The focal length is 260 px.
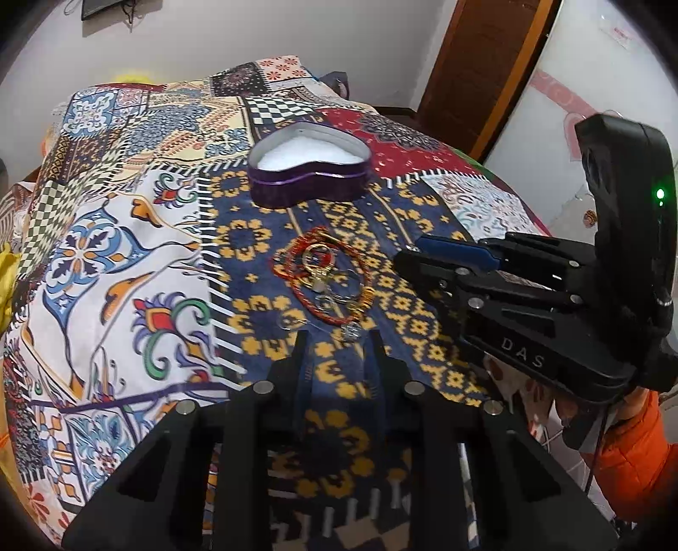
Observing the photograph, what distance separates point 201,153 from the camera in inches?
8.97

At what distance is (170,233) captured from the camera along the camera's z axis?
0.162 metres

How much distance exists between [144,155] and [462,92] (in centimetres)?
201.4

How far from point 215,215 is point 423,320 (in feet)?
0.550

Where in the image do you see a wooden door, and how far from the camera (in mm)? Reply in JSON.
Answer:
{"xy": [479, 72], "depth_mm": 1200}

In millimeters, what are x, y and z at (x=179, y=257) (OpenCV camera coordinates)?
(-101, -10, 142)

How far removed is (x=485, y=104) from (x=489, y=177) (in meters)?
1.645

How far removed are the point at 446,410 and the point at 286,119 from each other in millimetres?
336

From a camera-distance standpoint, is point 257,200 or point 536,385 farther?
point 257,200

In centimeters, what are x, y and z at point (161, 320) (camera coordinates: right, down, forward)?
(-8.3, 2.2, 10.0)

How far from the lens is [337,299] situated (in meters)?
0.151

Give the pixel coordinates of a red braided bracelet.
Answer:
(324, 276)

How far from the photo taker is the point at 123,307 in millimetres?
97

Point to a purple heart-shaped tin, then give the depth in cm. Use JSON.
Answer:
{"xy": [308, 171], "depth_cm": 17.9}

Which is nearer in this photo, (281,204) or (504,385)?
(504,385)

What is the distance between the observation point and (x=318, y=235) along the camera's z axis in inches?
6.94

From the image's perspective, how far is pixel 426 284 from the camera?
0.515 feet

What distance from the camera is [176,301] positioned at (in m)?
0.111

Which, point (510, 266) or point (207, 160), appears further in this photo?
point (207, 160)

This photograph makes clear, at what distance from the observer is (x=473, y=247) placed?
145 mm
